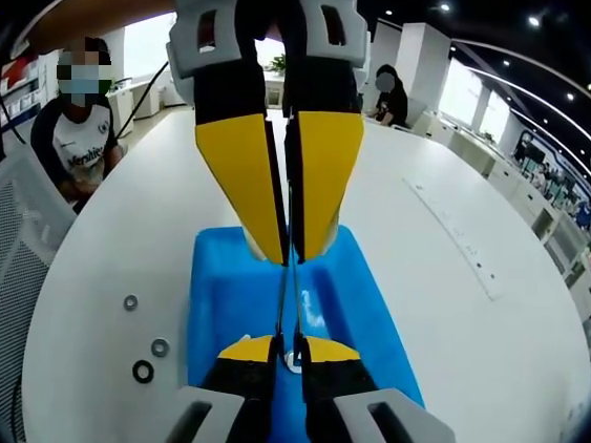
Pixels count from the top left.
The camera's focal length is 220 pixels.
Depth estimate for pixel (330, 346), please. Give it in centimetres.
That's 8.6 centimetres.
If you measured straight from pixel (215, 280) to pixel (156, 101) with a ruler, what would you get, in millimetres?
About 4534 millimetres apart.
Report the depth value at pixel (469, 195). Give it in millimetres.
It's roughly 449 millimetres from the lens.
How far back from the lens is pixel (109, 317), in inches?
That's 5.1 inches.
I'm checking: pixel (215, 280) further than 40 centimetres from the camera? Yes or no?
No
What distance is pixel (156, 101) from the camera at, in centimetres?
Around 312.8 centimetres.
